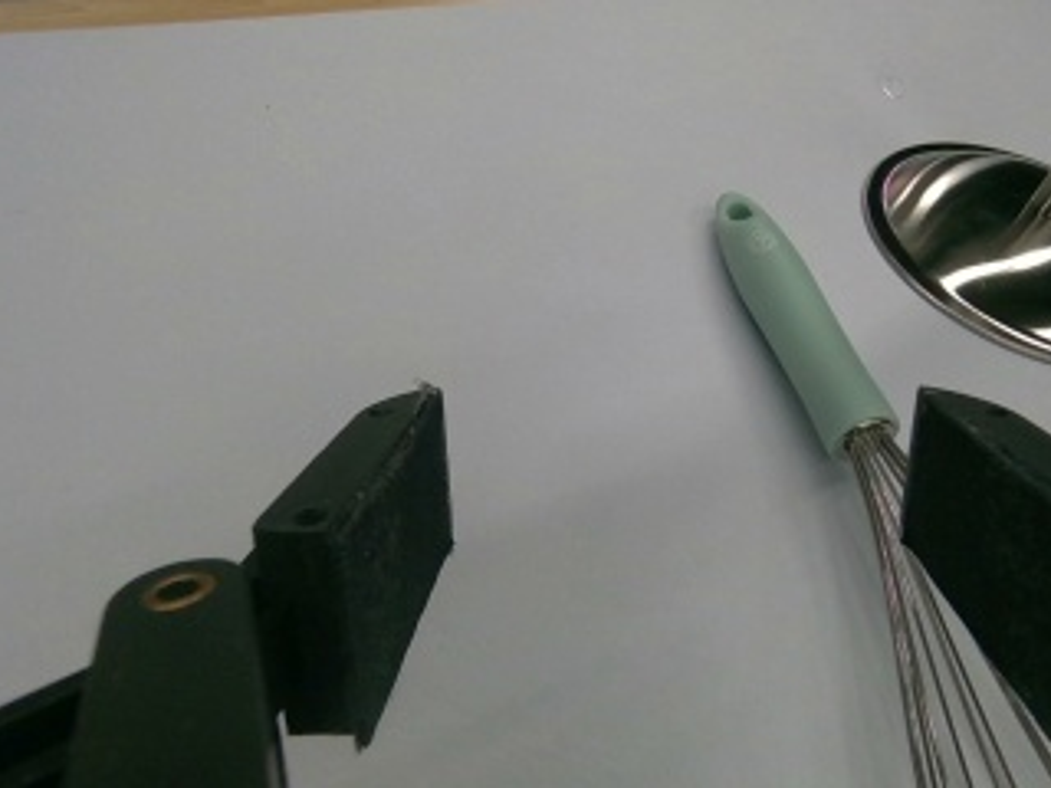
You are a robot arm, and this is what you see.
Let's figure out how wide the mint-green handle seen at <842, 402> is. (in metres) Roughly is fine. about 0.02 m
